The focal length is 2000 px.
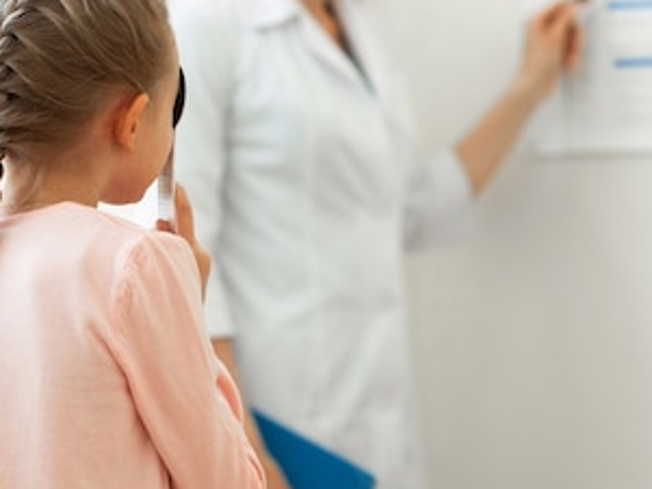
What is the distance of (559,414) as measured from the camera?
3149 mm

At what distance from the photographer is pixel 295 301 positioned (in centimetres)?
283

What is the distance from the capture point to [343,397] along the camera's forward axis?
286 cm

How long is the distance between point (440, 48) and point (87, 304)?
1756 millimetres

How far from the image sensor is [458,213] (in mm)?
3089

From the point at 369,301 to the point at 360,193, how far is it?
0.16 meters

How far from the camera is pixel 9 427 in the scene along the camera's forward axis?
1.58 metres

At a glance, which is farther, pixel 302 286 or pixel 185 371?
pixel 302 286

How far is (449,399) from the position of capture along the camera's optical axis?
3248 mm

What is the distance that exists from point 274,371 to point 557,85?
70cm

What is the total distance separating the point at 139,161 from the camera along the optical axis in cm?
166

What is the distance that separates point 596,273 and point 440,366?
0.31 metres

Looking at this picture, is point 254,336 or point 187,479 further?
point 254,336

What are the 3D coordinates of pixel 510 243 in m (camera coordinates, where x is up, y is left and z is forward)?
(0.00, -0.29, 3.19)

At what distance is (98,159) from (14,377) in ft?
0.65

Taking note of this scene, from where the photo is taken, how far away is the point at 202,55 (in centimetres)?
275

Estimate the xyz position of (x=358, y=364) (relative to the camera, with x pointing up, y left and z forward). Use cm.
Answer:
(-17, -5, 288)

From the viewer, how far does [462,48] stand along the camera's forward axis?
322 cm

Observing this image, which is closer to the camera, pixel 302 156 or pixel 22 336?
pixel 22 336

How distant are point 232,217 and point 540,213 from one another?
569 millimetres

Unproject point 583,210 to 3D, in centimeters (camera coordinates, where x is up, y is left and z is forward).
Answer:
(5, -40, 313)
